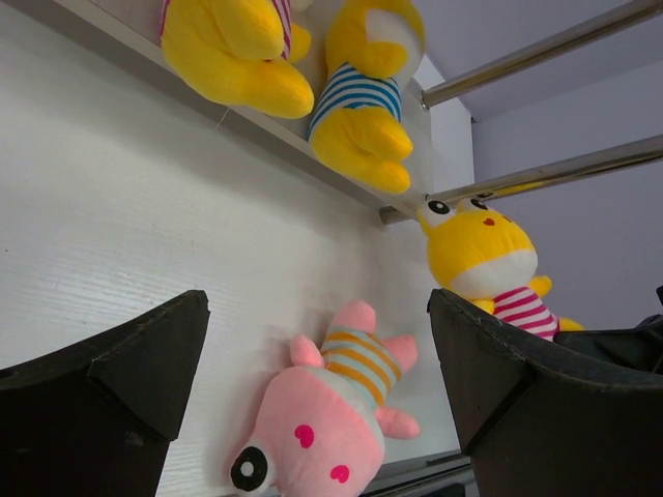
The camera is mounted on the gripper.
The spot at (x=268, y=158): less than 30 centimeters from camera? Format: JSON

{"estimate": false}

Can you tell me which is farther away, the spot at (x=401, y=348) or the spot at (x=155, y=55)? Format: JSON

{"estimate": "spot at (x=401, y=348)"}

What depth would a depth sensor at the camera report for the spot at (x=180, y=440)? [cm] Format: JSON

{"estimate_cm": 28.3}

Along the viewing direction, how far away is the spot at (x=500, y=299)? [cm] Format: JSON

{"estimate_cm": 38.5}

